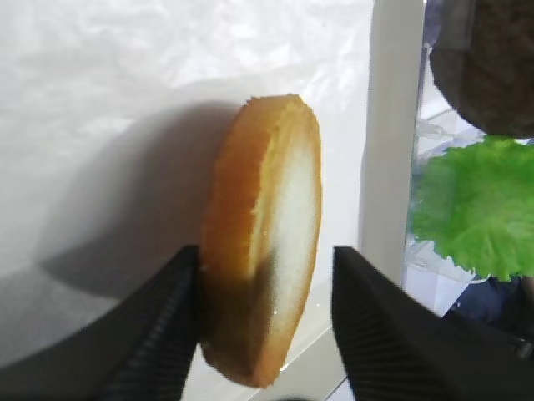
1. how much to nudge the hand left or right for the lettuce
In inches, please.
5.7 inches to the right
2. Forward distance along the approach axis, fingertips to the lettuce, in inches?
6.2 inches
